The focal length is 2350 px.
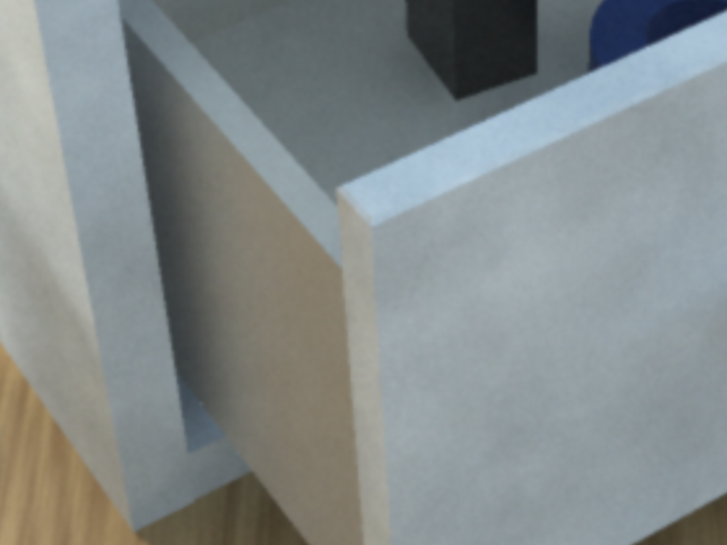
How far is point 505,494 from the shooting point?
1.631ft

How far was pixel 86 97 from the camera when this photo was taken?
1.569 feet

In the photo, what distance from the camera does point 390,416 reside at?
1.503 feet

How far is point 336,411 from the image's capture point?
0.49 meters
